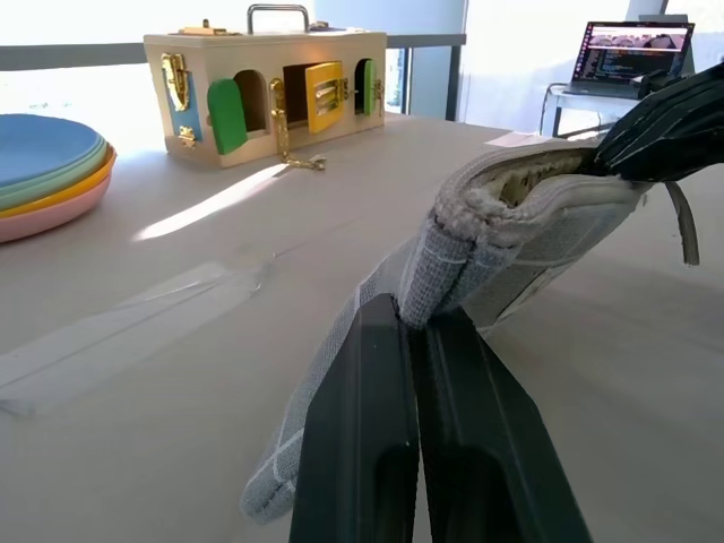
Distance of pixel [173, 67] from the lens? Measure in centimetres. 46.8
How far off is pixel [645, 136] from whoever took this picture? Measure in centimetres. 15.1
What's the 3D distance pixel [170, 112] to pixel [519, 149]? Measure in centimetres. 51.3
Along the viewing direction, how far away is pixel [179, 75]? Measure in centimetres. 46.6
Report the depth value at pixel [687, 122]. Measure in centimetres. 14.6
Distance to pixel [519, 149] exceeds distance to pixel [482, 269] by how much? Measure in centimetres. 2.9
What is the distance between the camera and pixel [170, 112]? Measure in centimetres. 51.2
